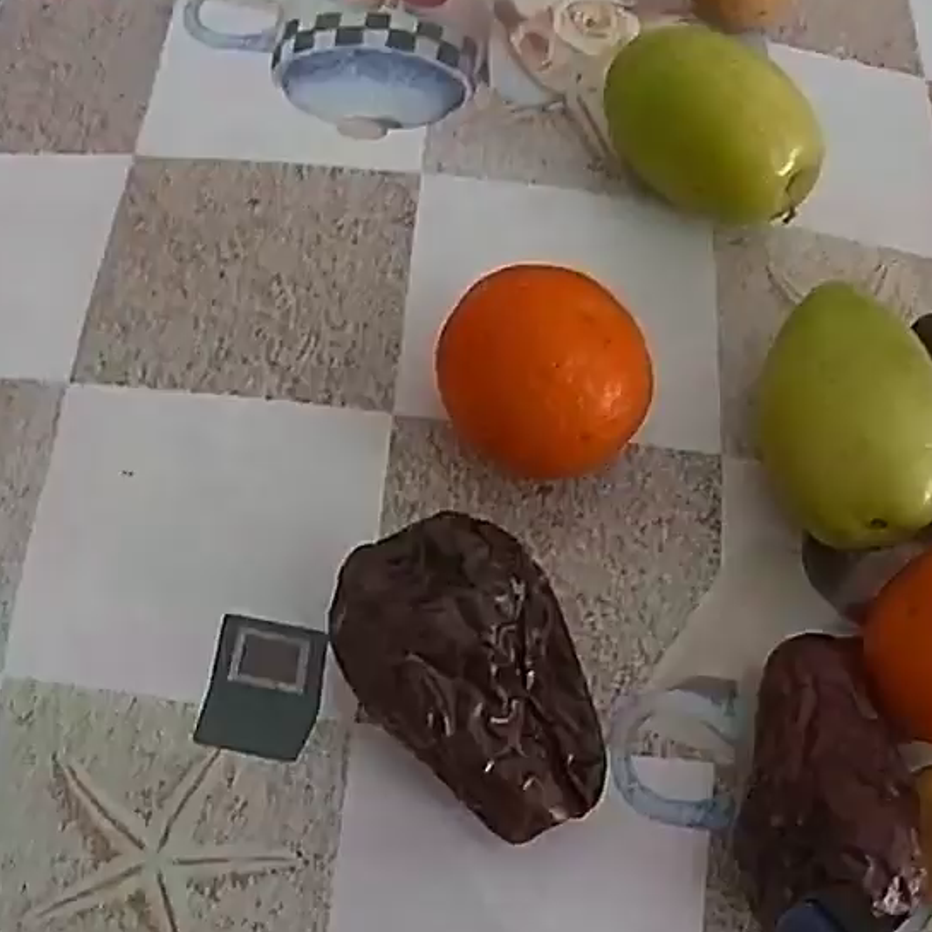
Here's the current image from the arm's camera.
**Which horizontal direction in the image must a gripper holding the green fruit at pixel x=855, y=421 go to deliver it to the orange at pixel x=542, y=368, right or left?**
Left.

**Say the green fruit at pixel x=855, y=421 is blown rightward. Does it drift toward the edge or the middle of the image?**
The edge.

